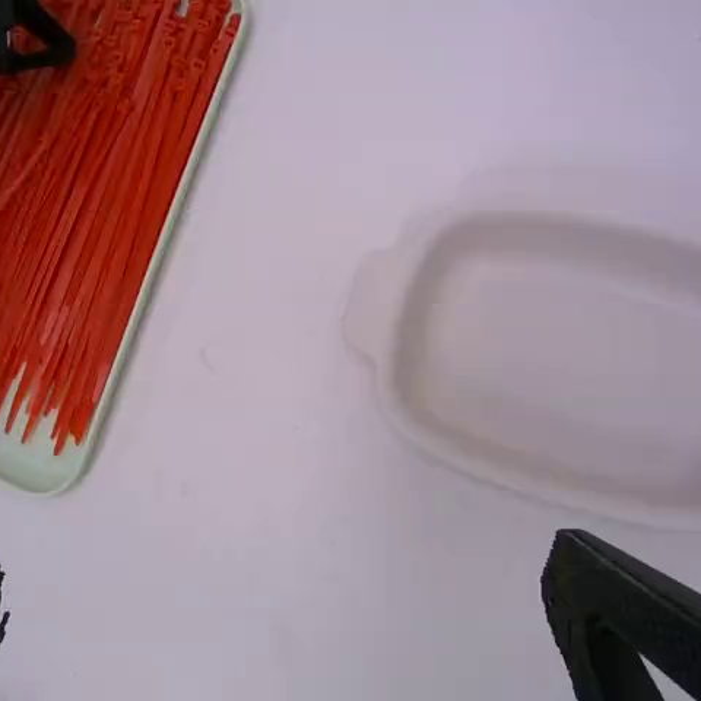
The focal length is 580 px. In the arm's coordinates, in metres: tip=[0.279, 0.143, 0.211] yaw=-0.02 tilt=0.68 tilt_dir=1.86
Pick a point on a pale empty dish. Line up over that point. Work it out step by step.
Pale empty dish: pixel (560, 335)
Where the gripper would land: (379, 496)
Gap right in the picture ≈ 0.104 m
Gap up in the picture ≈ 0.088 m
Picture right, in the arm's axes = (cos(yaw), sin(yaw)) = (cos(-0.02), sin(-0.02)) = (1.000, -0.020)
Picture up, in the arm's axes = (-sin(yaw), cos(yaw)) = (0.020, 1.000)
Move = gap right × picture right + gap up × picture up = 0.104 × (1.000, -0.020) + 0.088 × (0.020, 1.000) = (0.106, 0.086) m
Target = tip + move = (0.279, 0.143) + (0.106, 0.086) = (0.385, 0.229) m
Length of the move = √(0.106² + 0.086²) = 0.136 m
Lined up to begin with (within 0.02 m)? 0.136 ≥ 0.02, so no
